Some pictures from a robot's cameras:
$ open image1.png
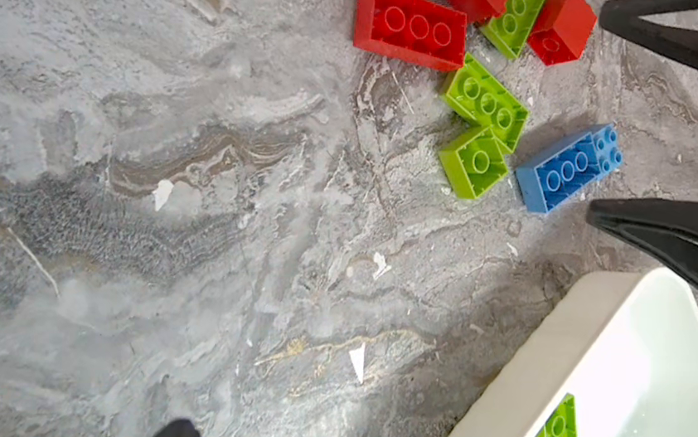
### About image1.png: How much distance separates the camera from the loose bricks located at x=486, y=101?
approximately 0.349 metres

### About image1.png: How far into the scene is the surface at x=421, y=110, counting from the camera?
approximately 0.336 metres

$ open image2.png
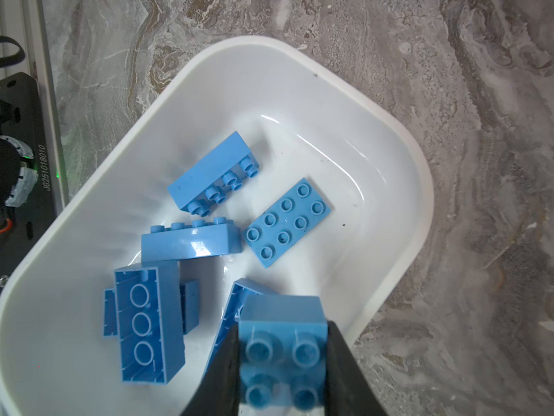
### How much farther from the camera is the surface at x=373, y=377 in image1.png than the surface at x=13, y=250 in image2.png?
0.127 metres

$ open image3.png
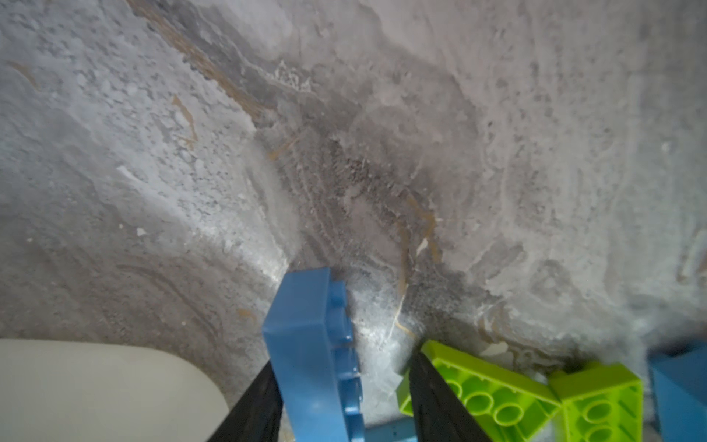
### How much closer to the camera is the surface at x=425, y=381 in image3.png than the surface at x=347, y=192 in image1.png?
0.240 metres

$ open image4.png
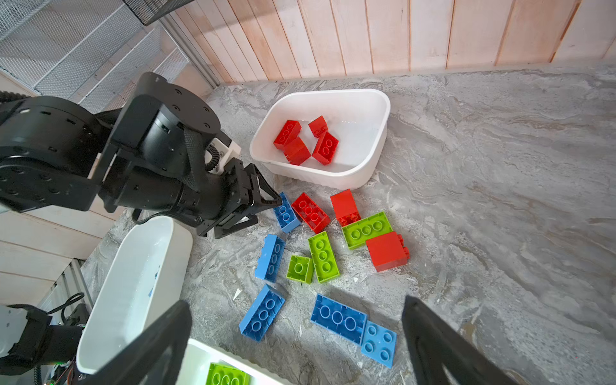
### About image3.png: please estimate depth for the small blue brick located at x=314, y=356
approximately 0.075 metres

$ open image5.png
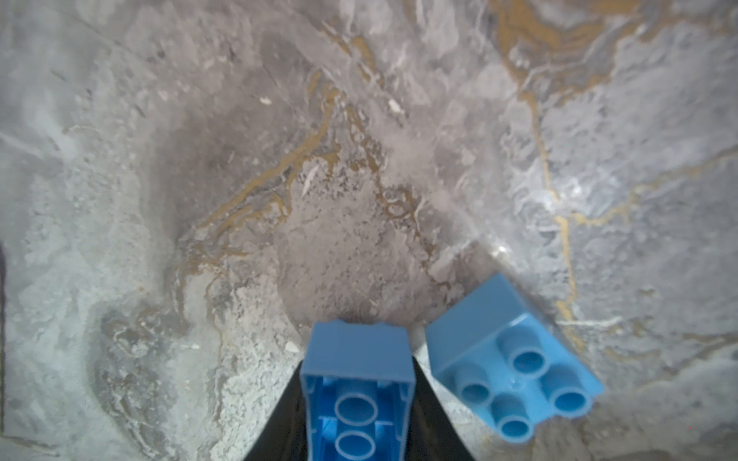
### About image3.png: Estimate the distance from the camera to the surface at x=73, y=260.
approximately 0.102 metres

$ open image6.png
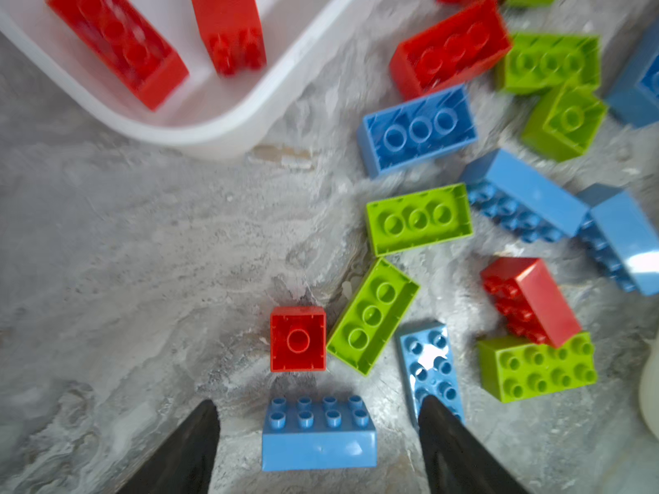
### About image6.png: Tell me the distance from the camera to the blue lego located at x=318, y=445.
approximately 0.150 metres

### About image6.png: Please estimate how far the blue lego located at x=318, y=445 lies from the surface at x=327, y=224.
approximately 0.120 metres

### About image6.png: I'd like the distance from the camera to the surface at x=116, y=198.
approximately 0.166 metres

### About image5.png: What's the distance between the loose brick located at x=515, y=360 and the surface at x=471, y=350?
approximately 0.011 metres

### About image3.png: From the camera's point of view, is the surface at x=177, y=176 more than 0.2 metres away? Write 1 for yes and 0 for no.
0

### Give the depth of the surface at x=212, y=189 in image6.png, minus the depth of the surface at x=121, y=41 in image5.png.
0.097 metres

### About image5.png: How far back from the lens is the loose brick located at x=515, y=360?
approximately 0.068 metres

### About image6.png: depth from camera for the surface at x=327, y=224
approximately 0.182 metres

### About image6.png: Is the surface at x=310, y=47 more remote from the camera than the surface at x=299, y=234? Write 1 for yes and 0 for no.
0

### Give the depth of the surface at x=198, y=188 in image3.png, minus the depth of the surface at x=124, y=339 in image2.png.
-0.052 metres

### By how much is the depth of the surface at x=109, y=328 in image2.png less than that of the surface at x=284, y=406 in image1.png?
0.144 metres

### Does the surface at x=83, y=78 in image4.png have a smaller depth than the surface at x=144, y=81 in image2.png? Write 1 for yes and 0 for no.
0

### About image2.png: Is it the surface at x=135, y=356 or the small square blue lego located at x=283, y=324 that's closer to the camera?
the small square blue lego located at x=283, y=324

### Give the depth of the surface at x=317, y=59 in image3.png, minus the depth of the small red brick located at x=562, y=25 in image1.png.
-0.266 metres

